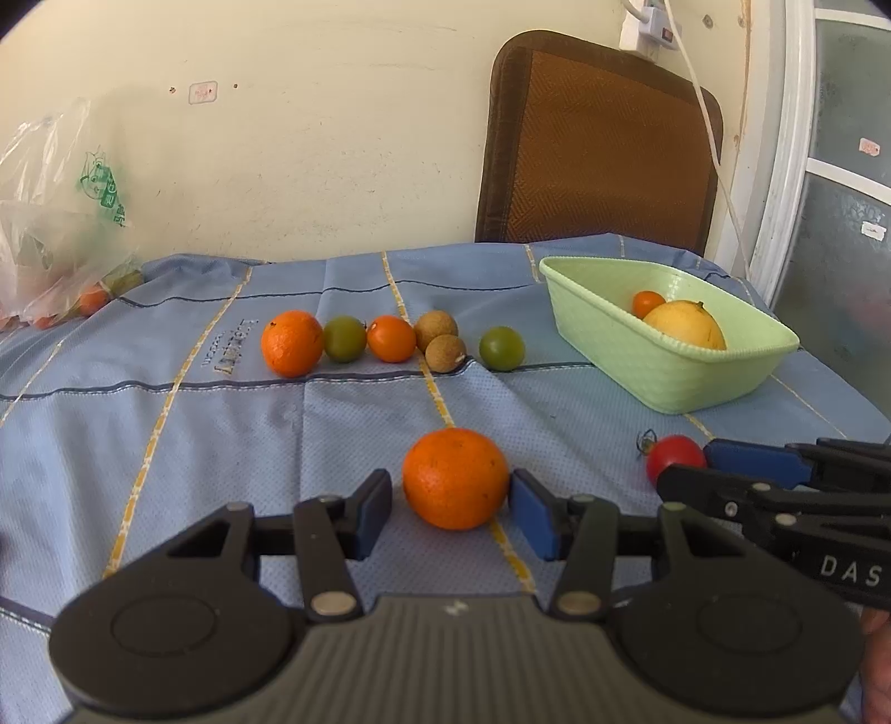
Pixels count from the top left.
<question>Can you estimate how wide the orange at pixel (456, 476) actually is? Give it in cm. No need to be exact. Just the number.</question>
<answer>4</answer>
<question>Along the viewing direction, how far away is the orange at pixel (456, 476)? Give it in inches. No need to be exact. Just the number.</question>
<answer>5</answer>
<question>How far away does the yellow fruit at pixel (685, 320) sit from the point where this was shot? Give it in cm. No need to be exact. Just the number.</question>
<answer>22</answer>
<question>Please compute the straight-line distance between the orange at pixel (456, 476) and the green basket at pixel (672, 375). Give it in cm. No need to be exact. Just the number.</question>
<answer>14</answer>
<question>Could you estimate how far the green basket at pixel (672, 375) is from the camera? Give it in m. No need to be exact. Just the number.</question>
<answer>0.21</answer>
